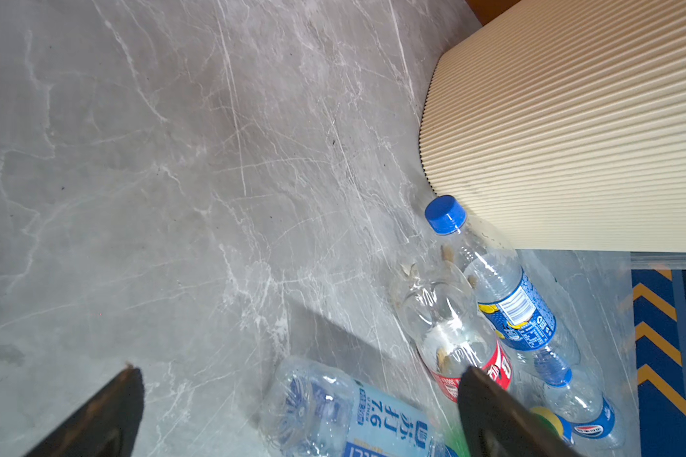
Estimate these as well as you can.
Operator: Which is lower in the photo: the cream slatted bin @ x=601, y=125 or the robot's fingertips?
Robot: the robot's fingertips
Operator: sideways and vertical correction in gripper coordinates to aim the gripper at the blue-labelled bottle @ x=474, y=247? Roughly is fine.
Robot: right by 16 centimetres / down by 8 centimetres
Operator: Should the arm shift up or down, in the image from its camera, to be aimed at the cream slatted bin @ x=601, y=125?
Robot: up
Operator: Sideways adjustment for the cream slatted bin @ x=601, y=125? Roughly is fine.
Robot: right by 21 centimetres
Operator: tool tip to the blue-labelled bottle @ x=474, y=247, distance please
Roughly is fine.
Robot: 26 centimetres
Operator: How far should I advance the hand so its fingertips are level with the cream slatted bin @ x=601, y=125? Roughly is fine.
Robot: 16 centimetres
